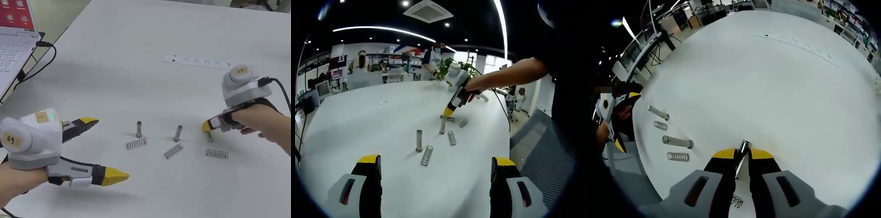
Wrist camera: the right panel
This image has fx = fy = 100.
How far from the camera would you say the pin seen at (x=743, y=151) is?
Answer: 0.115 metres
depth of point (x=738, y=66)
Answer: 0.195 metres
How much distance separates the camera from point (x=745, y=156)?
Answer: 0.117 metres
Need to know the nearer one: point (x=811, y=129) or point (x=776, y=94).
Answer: Point (x=811, y=129)
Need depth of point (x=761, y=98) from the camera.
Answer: 0.153 metres
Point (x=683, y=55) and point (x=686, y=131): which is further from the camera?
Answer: Point (x=683, y=55)
